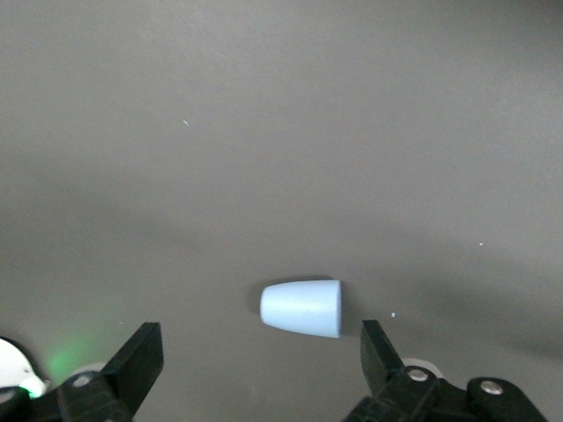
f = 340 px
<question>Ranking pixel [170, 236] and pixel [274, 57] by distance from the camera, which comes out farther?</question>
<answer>Pixel [170, 236] is farther.</answer>
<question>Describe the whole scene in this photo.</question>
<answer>A pale, light-blue tapered object that looks like a small cup lies on its side on a plain grey surface. Black gripper parts with metal screws reach in from the bottom corners. At the lower left there is also a white rounded object and a green glow on the surface.</answer>
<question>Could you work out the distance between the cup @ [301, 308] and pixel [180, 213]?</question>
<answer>Estimated: 22.5 cm.</answer>
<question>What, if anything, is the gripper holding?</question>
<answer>The gripper doesn't appear to be holding anything.</answer>
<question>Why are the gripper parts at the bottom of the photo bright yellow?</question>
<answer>They aren't yellow; the gripper parts are black.</answer>
